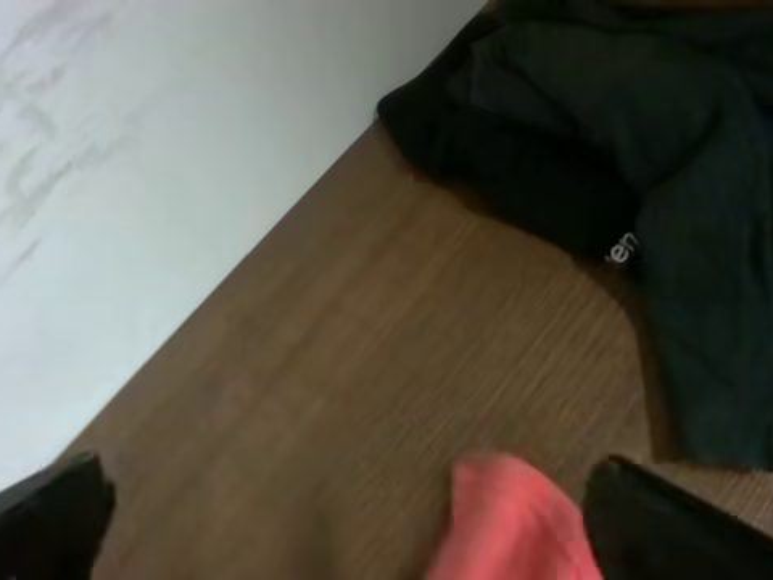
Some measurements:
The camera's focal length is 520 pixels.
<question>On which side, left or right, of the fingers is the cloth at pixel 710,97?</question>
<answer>right</answer>
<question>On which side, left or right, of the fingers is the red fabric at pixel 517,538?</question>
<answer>right</answer>
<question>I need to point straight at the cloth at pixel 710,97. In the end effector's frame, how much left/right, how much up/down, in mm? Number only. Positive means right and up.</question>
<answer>(174, 51)</answer>
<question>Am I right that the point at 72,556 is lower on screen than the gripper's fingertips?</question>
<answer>yes</answer>
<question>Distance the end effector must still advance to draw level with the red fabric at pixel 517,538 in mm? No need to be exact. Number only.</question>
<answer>80</answer>
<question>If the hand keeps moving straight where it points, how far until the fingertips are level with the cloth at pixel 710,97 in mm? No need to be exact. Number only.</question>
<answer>194</answer>
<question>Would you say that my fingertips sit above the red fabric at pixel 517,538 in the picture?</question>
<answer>yes</answer>
